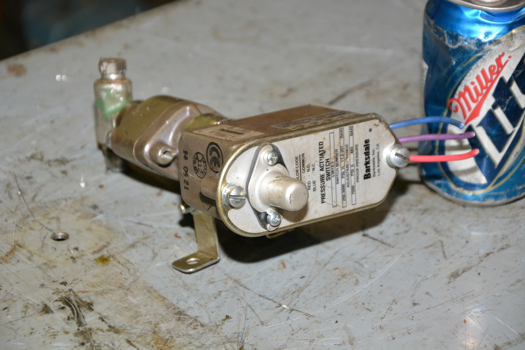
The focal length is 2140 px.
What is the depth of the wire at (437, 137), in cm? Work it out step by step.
Endpoints: (398, 139), (475, 134)
Physical span: about 3.8 cm
Apparent span = sqrt((475 - 398)^2 + (139 - 134)^2) = 77 px
Depth = focal length * physical span / apparent span = 2140 * 3.8 / 77 = 105.6 cm
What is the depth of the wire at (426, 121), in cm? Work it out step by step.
Endpoints: (389, 124), (464, 123)
Physical span: about 3.7 cm
Apparent span = sqrt((464 - 389)^2 + (124 - 123)^2) = 75 px
Depth = focal length * physical span / apparent span = 2140 * 3.7 / 75 = 105.6 cm
